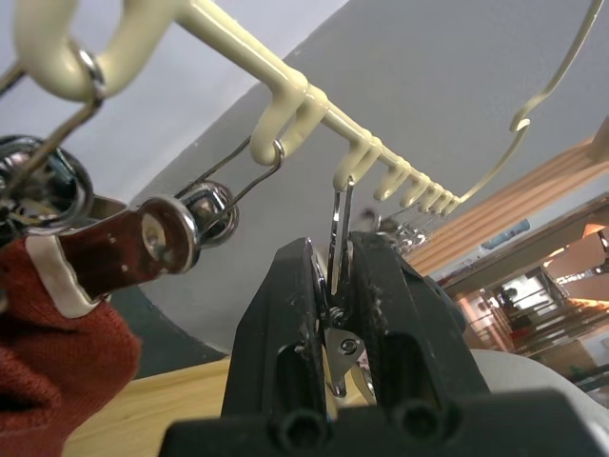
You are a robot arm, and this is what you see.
[request] What's the as-the-crow-flies distance from the spot at (383, 294) to the spot at (199, 32)? Answer in inches.
[reply] 2.6 in
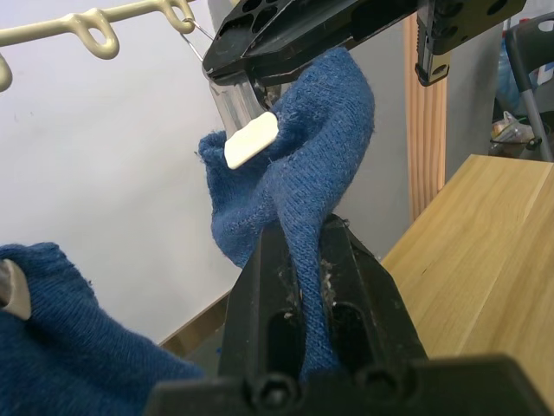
[request] What's the as-the-crow-flies distance from the spot at (230, 212) to the blue sock at (302, 173)? Answer in inches.
[reply] 2.0 in
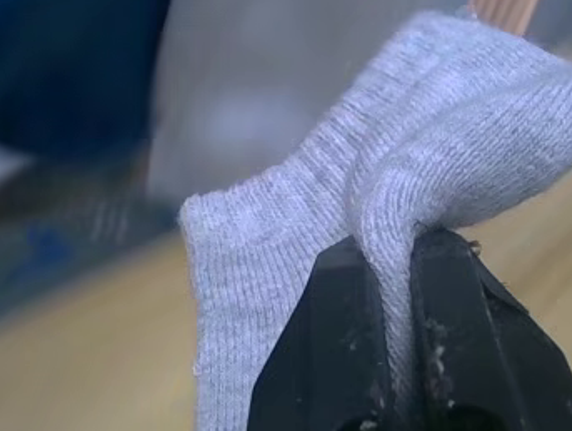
[request] What's the as-the-crow-flies distance from the sock at (461, 119) to the spot at (546, 144)? Answer in inches.
[reply] 0.5 in
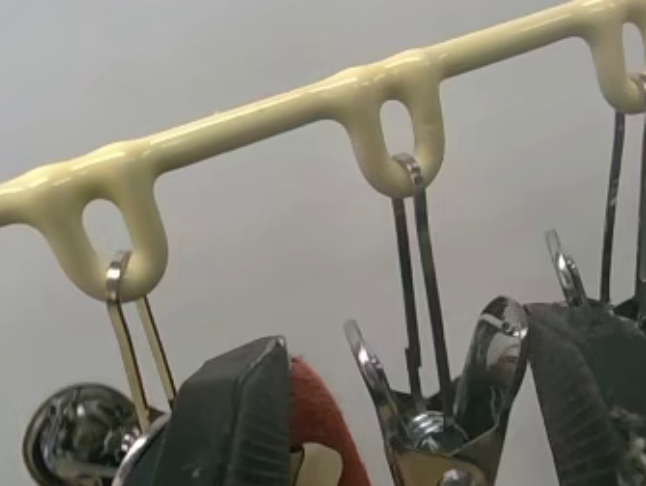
[request] What's the as-the-crow-flies distance from the spot at (307, 442) to the spot at (594, 425)? Answer in inches.
[reply] 1.5 in
